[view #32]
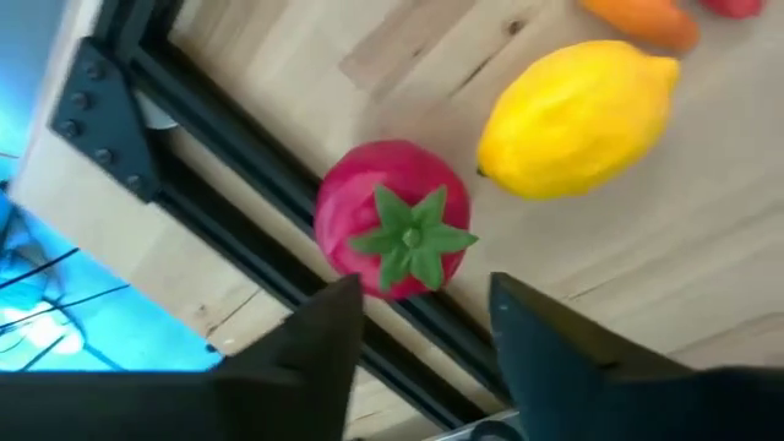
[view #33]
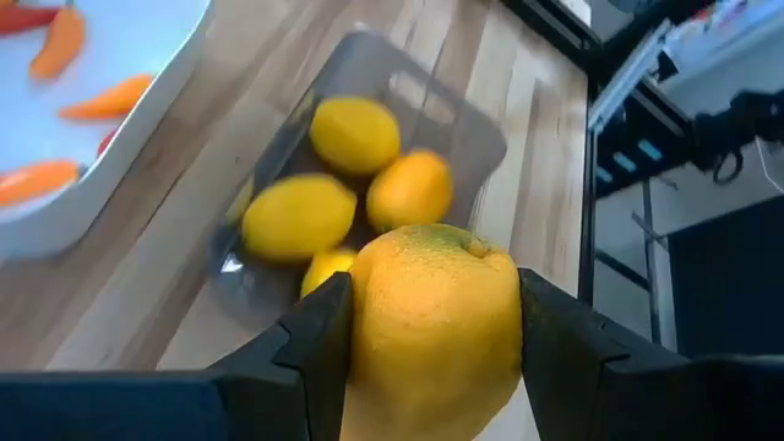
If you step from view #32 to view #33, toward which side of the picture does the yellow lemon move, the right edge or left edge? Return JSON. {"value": "left edge"}
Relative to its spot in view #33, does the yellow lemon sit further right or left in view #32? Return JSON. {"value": "right"}
